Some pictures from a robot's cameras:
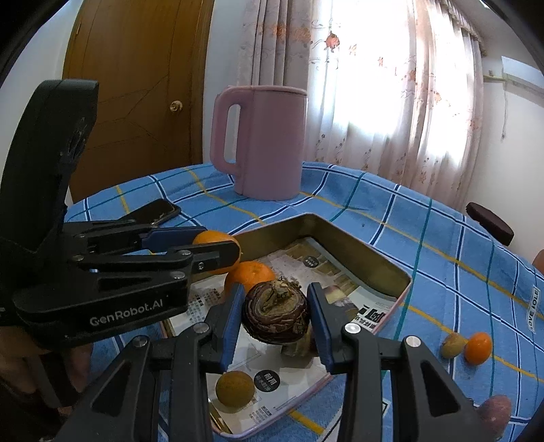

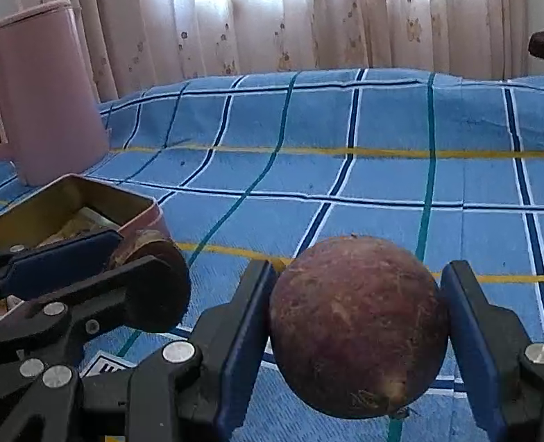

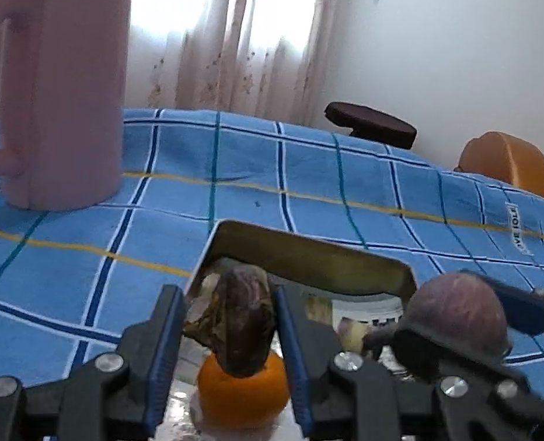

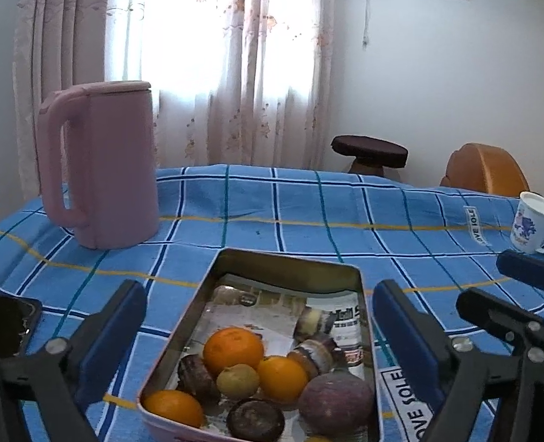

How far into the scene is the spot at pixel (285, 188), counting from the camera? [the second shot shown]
0.368 m
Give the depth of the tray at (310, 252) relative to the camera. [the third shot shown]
0.262 m
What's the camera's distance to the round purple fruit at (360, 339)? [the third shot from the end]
0.090 m
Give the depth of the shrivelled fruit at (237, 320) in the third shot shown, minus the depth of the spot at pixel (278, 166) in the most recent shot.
-1.952 m
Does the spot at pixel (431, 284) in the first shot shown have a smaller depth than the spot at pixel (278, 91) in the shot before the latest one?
yes
